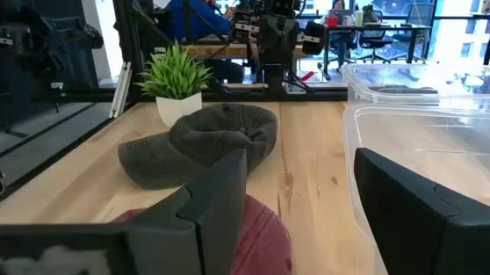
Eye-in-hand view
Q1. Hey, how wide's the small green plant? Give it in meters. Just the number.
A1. 0.105

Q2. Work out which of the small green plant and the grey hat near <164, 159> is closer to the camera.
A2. grey hat

